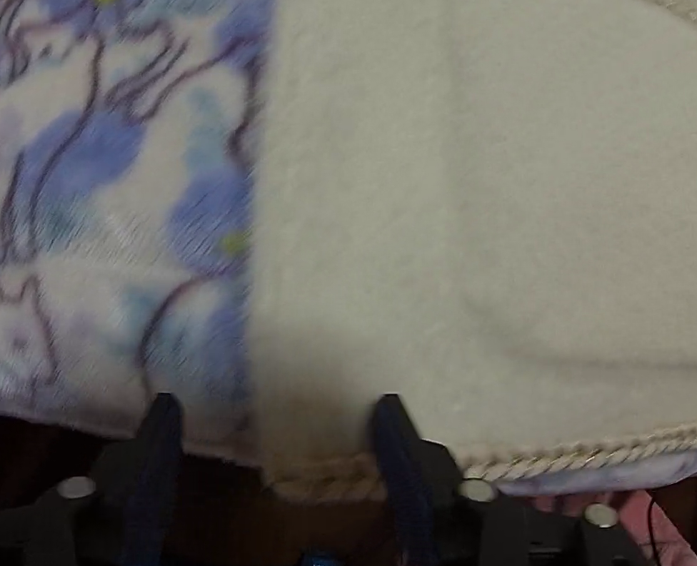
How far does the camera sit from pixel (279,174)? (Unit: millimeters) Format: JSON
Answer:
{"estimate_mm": 119}
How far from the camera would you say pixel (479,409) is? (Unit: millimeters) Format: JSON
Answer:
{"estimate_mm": 125}
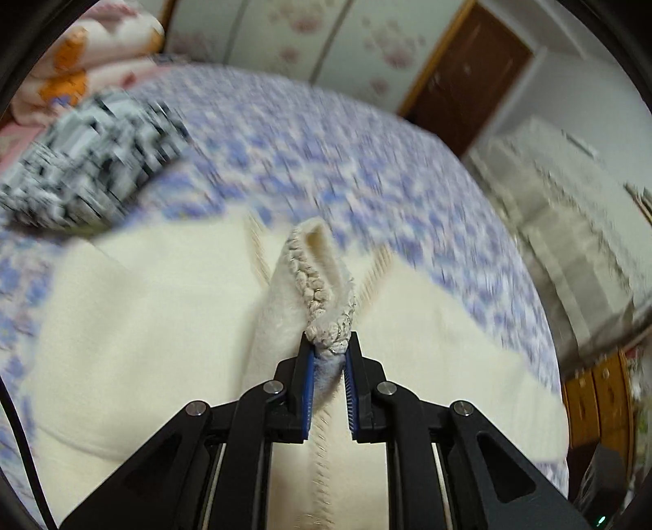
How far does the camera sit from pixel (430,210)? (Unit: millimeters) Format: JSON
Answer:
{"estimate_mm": 553}
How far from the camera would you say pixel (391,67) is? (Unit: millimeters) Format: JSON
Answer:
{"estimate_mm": 1287}
